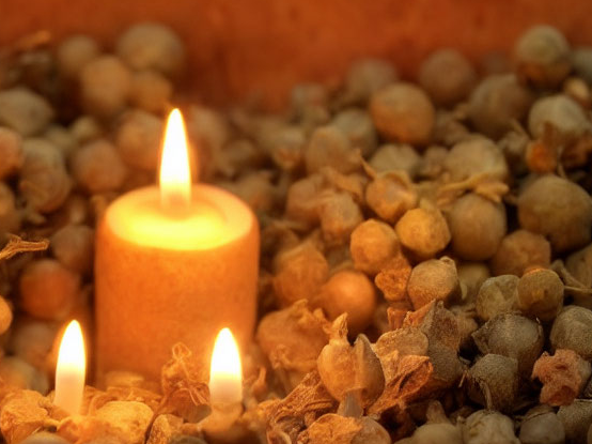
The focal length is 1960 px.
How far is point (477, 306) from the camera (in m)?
0.492
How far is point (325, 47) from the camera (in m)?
0.595
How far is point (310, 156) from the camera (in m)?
0.539
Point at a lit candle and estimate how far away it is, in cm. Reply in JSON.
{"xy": [172, 268], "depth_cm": 49.6}
